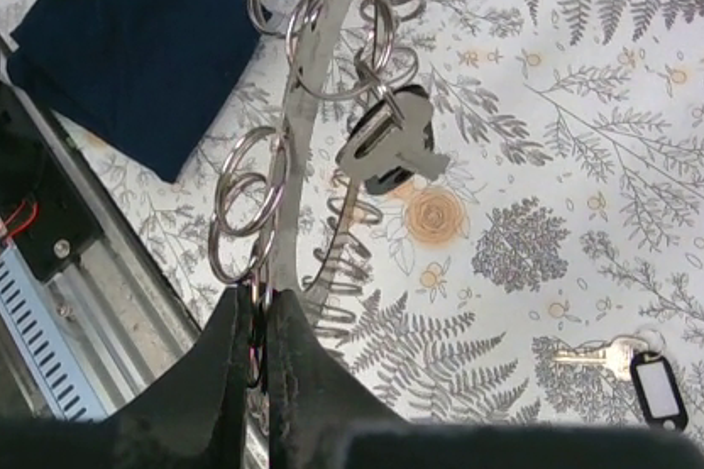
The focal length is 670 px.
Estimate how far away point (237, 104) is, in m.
0.528
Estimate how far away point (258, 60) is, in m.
0.530
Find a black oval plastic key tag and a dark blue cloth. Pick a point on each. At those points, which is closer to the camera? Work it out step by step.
Black oval plastic key tag: at (652, 373), depth ≈ 38.3 cm
Dark blue cloth: at (136, 43), depth ≈ 53.7 cm
Comparison: 38.3 < 53.7
Answer: black oval plastic key tag
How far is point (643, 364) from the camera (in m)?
0.386
